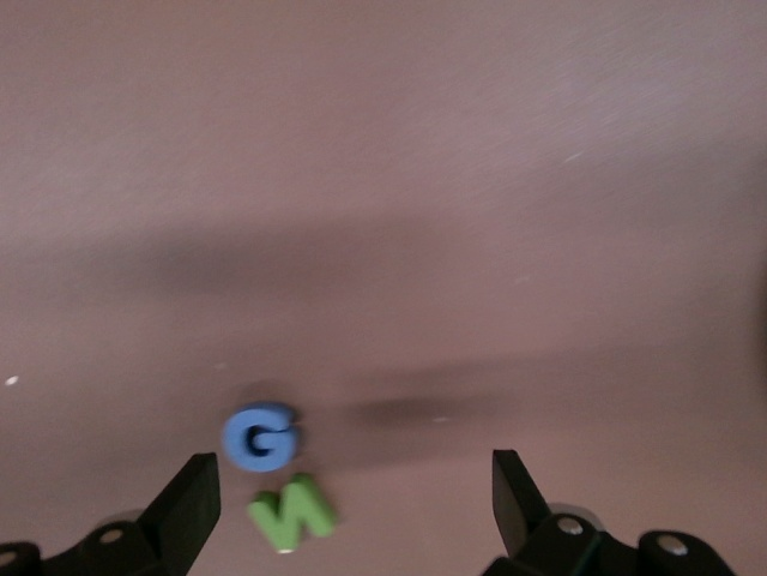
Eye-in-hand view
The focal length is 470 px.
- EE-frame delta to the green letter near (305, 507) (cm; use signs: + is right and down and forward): [-2.7, +4.7, +4.7]
